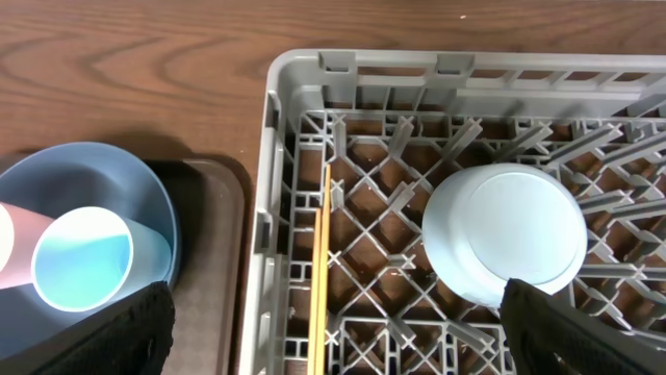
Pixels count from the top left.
the small pink cup forward separation from fingertips along the tool axis (millimetres)	159
the small pink cup horizontal side vs hand	left
depth at the bowl located at (79, 175) (millimetres)	345
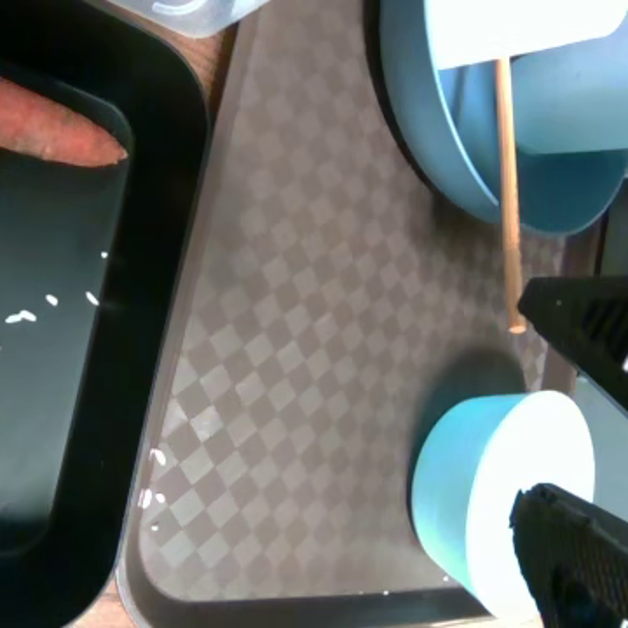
the black tray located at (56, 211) forward separation from fingertips along the tool axis (millimetres)	120
the light blue cup located at (506, 443) horizontal side vs hand	right
depth at the light blue cup located at (506, 443) (millimetres)	274
